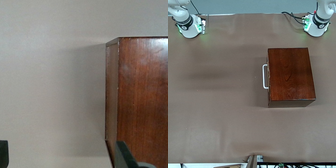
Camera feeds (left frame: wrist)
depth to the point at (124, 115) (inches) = 16.7
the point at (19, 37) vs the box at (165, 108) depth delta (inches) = 6.9
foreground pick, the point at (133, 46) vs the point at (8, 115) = point at (133, 46)
